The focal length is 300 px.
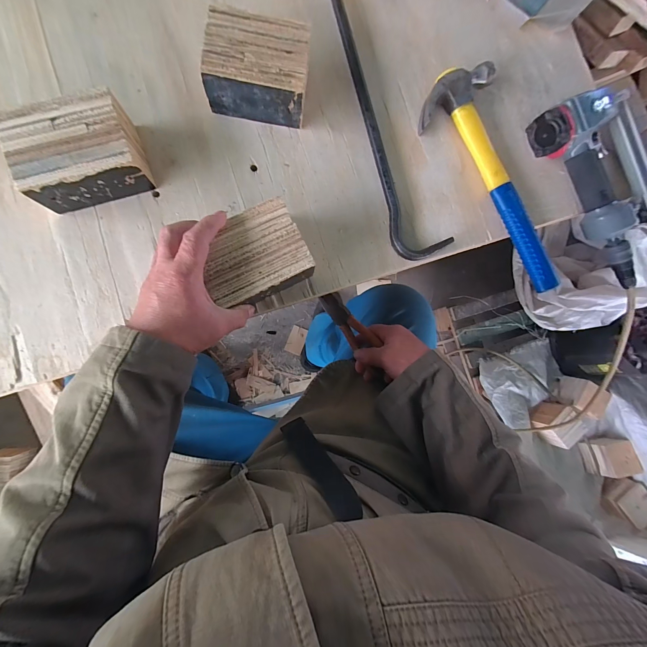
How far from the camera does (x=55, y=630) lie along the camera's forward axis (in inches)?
7.73

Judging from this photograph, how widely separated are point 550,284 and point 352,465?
0.364m

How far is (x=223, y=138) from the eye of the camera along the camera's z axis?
40.2 cm

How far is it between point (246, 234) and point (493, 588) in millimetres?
349

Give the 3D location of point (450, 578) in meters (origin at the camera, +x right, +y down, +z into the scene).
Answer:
(0.073, 0.145, 0.172)

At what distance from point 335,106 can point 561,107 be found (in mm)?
294

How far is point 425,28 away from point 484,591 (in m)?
0.653

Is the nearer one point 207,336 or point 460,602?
point 460,602

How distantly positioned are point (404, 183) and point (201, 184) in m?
0.274

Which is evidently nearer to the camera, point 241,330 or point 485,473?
point 485,473

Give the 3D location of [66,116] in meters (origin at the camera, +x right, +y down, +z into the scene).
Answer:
(-0.279, -0.226, 0.327)

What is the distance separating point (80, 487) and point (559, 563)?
331 mm

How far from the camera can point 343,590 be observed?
0.527 ft

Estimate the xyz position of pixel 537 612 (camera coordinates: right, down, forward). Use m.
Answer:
(0.112, 0.151, 0.158)

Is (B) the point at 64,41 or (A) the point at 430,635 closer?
(A) the point at 430,635

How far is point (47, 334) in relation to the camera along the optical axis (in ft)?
1.191

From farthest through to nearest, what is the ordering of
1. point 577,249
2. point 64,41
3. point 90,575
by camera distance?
1. point 577,249
2. point 64,41
3. point 90,575

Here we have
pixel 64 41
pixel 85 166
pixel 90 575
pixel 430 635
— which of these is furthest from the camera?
pixel 64 41

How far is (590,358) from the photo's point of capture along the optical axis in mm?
848

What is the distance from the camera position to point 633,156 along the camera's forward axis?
0.444m

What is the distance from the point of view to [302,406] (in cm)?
45.4

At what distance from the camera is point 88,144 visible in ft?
1.073

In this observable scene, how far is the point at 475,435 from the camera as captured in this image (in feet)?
1.171
